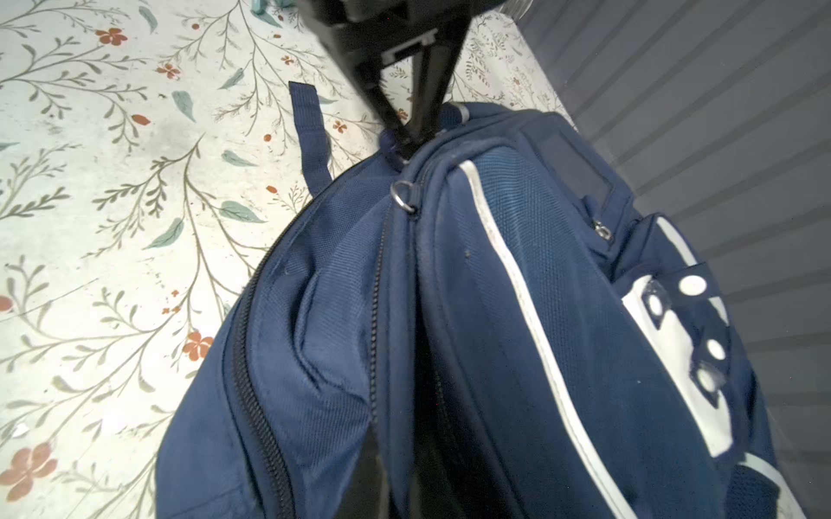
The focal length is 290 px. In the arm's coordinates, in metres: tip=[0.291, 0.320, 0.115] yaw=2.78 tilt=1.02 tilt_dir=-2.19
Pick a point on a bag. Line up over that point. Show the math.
Bag: at (396, 303)
Where the gripper would land: (331, 421)
Error right in the picture: about -0.009 m (measured parallel to the ground, though from here the point appears right of the landing spot)
Error up in the picture: about 0.029 m
Picture right, in the arm's axes = (cos(yaw), sin(yaw)) = (cos(2.78), sin(2.78)) = (-0.935, 0.354)
Picture up, in the arm's axes = (-sin(yaw), cos(yaw)) = (-0.354, -0.935)
Move = error right * picture right + error up * picture up = -0.009 * (-0.935, 0.354) + 0.029 * (-0.354, -0.935) = (-0.002, -0.030) m
Goal = tip + move = (0.291, 0.320) + (-0.002, -0.030) = (0.289, 0.290) m
Length of the move = sqrt((-0.002)^2 + (-0.030)^2) = 0.030 m
Lined up before moving (within 0.02 m)? 0.030 >= 0.02, so no
